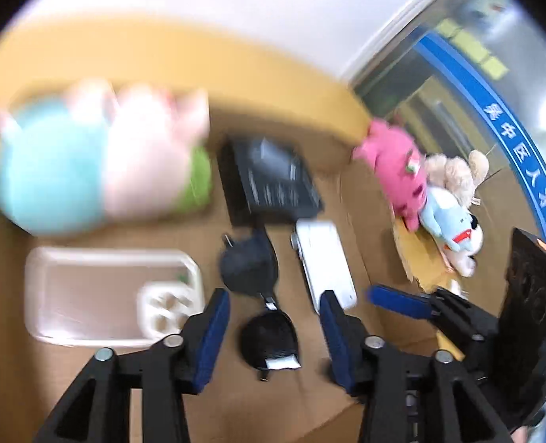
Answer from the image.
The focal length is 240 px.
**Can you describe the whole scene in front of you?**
You are looking down into an open brown box holding some soft toys, white plastic-looking items and a few black objects. More colourful plush toys sit outside the box to the right, next to a white fabric with a blue pattern. Black gripper parts with metal screws reach in from the bottom and right.

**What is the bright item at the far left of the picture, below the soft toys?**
A white, flat, rounded-edged plastic-looking object

**How far off is the yellow table at <233, 55> from whoever took this picture? I need it in millimetres. Number only.**
461

**Report the point-to-point distance between the beige plush at <454, 170> and the point at <454, 229>. I need it in millimetres. Number only.**
145

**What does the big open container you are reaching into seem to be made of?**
Brown cardboard

**Depth of the pink plush at <399, 170> from the viewer? I need it in millimetres. Number only.**
405

